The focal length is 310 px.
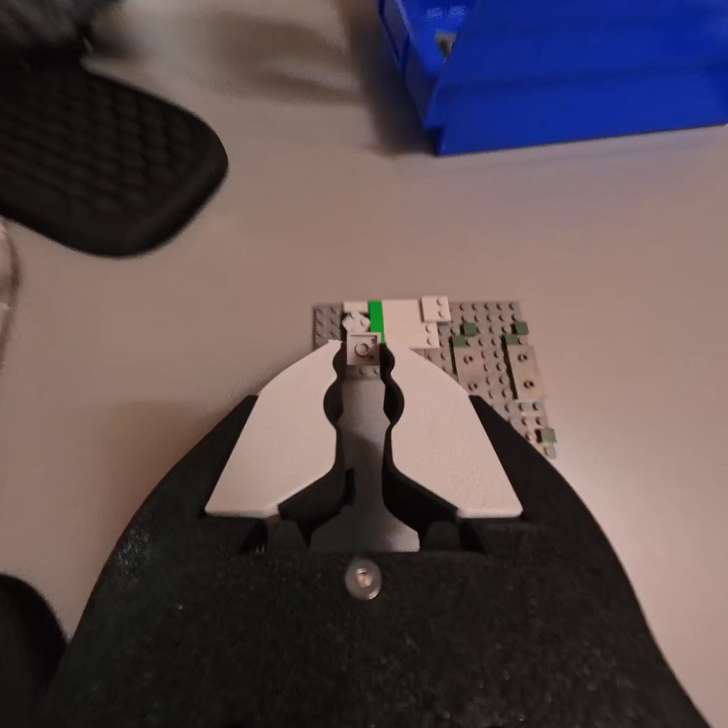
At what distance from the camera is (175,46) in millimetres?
269

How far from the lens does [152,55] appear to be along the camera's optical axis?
264 millimetres

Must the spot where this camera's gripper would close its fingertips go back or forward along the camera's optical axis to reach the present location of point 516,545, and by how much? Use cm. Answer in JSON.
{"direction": "back", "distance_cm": 8.6}

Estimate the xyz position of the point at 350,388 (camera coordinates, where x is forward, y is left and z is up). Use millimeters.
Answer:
(176, 8, -14)

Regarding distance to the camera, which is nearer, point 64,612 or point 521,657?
point 521,657

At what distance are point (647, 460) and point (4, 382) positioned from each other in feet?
1.173

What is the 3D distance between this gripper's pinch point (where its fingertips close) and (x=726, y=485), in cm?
21.0

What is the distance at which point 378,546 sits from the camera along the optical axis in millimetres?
150

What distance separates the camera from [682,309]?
0.659 ft

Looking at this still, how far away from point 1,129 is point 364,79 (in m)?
0.266

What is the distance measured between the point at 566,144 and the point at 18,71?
1.378 feet

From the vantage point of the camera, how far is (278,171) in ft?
0.746

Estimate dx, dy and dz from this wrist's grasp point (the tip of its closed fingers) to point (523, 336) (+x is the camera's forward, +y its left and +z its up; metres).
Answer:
(0.045, -0.099, 0.008)

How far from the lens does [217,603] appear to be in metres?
0.047

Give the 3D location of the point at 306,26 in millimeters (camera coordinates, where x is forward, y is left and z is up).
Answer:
(286, 54, 316)

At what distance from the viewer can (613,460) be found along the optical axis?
16.7 centimetres

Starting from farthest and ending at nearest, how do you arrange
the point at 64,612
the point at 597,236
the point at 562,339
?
1. the point at 597,236
2. the point at 562,339
3. the point at 64,612

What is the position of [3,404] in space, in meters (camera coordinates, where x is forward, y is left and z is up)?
(0.166, 0.195, -0.022)

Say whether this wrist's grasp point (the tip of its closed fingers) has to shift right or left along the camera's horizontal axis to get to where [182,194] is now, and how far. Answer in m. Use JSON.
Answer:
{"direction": "left", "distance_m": 0.118}

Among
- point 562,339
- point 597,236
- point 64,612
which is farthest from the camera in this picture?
point 597,236

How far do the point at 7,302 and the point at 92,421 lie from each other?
0.098 m

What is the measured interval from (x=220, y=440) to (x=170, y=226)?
18.4 centimetres

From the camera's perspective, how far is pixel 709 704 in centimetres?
13.3

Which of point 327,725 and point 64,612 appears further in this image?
point 64,612

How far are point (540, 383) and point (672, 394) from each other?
82 millimetres

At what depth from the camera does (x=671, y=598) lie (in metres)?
0.146

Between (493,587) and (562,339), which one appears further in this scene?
(562,339)
